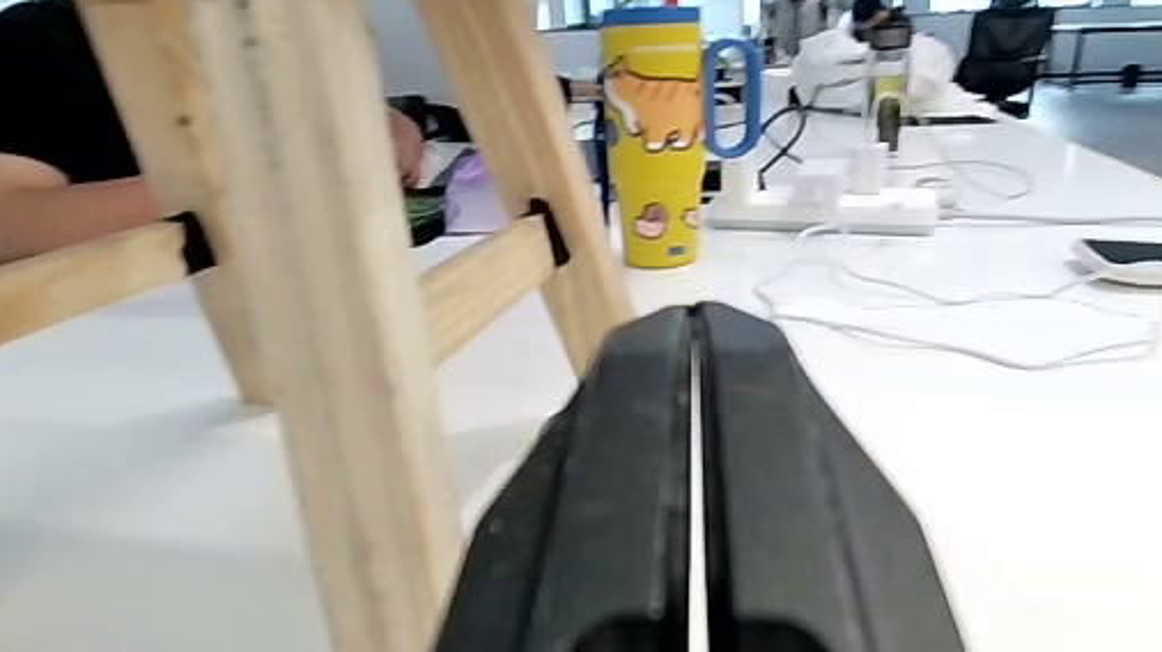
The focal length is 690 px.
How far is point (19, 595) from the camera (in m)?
0.253
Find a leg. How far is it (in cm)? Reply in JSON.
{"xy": [279, 26], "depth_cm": 13.2}
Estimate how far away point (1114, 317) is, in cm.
45.2
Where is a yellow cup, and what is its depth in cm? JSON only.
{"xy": [655, 58], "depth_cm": 52.4}
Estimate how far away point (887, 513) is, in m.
0.063
